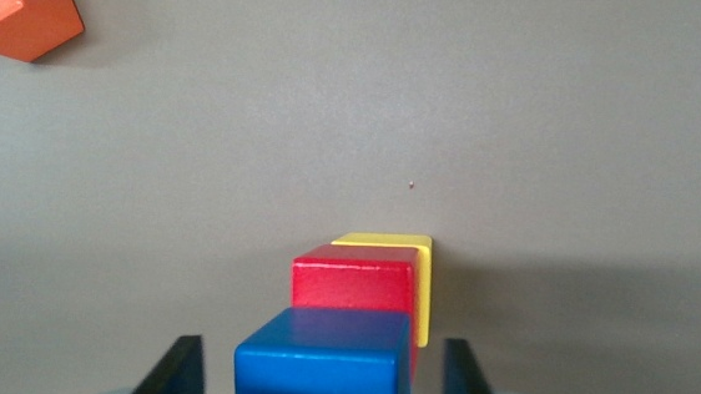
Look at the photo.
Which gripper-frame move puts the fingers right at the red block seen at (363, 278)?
The end effector reaches the red block seen at (363, 278) with its fingertips after moving 0.012 metres to the right, 0.021 metres up and 0.021 metres forward.
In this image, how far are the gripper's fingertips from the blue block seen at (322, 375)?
Measured at the fingertips, my distance to the blue block seen at (322, 375) is 0.029 metres.
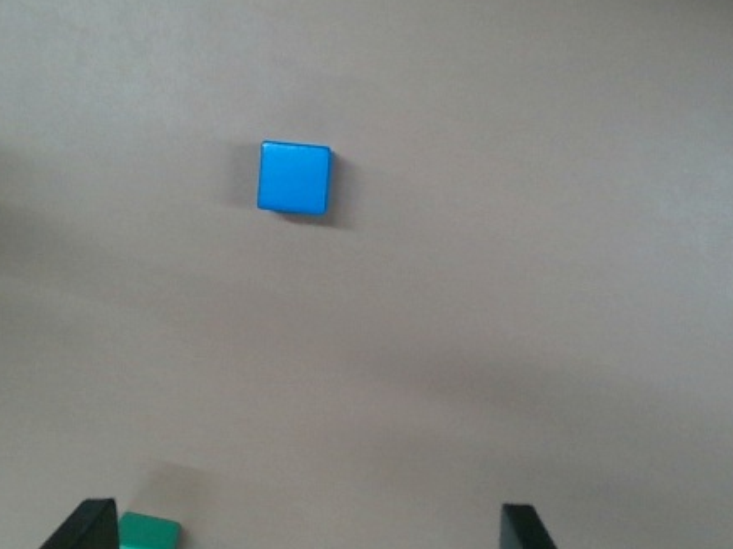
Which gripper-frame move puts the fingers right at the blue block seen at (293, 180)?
The end effector reaches the blue block seen at (293, 180) with its fingertips after moving 0.034 metres to the left, 0.098 metres up and 0.323 metres forward.
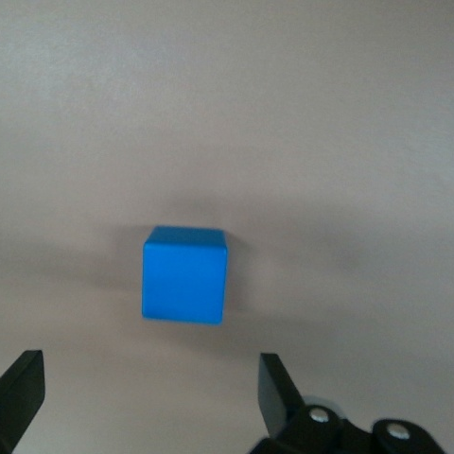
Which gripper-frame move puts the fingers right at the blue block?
The end effector reaches the blue block with its fingertips after moving 0.014 metres to the right, 0.036 metres up and 0.058 metres forward.
